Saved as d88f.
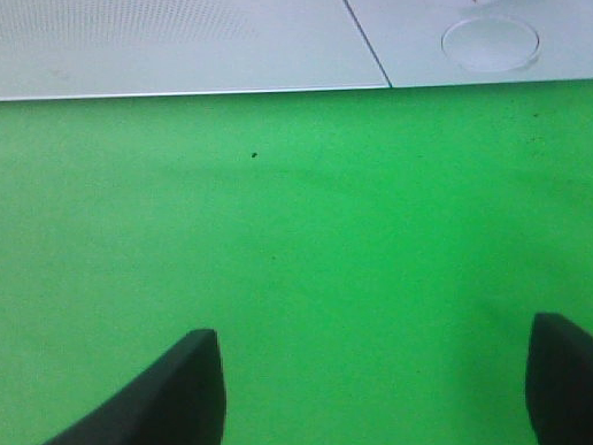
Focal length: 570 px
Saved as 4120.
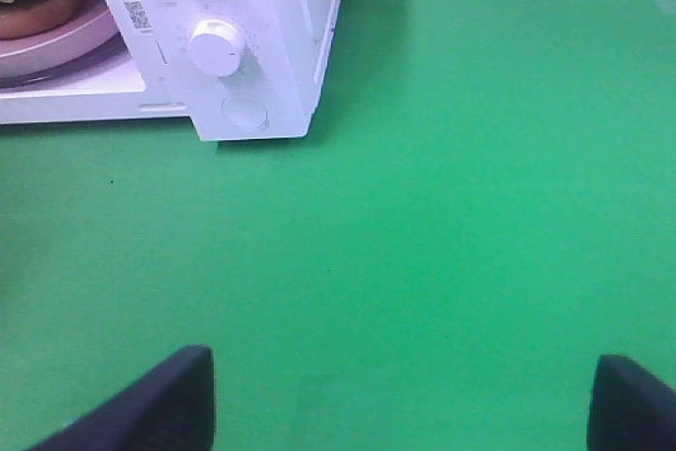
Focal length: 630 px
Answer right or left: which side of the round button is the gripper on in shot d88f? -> left
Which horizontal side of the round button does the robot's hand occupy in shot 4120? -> right
